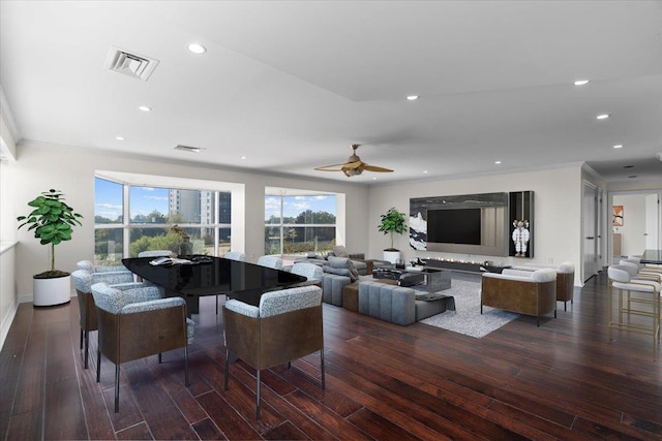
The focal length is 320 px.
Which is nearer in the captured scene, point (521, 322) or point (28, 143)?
point (521, 322)

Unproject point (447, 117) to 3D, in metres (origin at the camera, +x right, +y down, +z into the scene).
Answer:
(1.37, -1.22, 3.81)

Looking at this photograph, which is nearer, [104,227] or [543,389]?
[543,389]

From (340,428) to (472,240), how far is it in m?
7.11

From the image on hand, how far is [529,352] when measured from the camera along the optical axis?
331 centimetres

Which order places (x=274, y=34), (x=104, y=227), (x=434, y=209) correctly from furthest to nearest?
1. (x=434, y=209)
2. (x=104, y=227)
3. (x=274, y=34)

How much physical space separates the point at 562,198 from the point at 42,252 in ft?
31.8

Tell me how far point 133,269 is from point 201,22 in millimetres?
2910

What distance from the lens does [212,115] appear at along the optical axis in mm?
3809

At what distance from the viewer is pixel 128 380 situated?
8.82 ft

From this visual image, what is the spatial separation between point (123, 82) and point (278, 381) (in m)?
2.97

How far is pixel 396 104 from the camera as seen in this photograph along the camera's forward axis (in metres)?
3.41

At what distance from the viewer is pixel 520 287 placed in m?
4.28

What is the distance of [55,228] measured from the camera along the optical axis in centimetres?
472

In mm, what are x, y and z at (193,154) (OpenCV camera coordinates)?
(-2572, -1242, 6059)

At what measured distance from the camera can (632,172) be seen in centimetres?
764

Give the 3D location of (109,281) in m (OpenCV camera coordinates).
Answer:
(-2.37, 0.65, 3.44)

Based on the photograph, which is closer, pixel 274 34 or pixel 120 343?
pixel 274 34

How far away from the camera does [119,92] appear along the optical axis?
3.14 metres

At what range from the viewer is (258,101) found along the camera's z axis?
11.1 ft

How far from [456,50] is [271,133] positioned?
10.3 ft

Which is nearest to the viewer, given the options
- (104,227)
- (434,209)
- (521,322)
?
(521,322)

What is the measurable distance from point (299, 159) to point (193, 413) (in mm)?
4961
